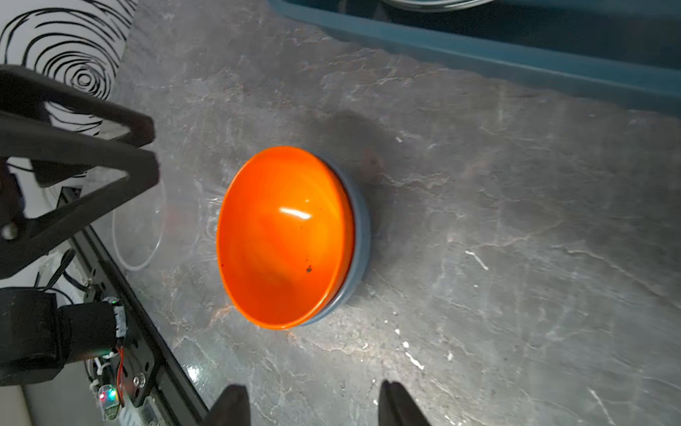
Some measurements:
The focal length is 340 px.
Q1. depth of the blue bowl located at <359, 241>
In inches, please.
A1. That's 8.4 inches.

Q2. the spot at <196, 52> vs the orange bowl located at <283, 236>, which is further away
A2. the spot at <196, 52>

Q3. Camera distance of the spot at <113, 253>? In inches, please.
A3. It's about 17.9 inches away.

Q4. please estimate depth for the spot at <166, 148>
In inches, please.
A4. 16.0 inches or so.

Q5. Give the depth of the spot at <520, 396> relative to the camera. In inches, please.
A5. Maybe 7.7 inches.

Q6. Between the spot at <128, 280> and the spot at <662, 425>, which is further from where the shot was taken?
A6. The spot at <128, 280>, by depth.

Q7. How far does the spot at <458, 312> lie from the point of view of this shot? In inches, please.
A7. I'd say 8.5 inches.

Q8. Based on this photo, what's the distance between the orange bowl located at <283, 236> and the blue bowl located at <359, 241>? In inches, please.
A8. Around 3.2 inches, point to point.

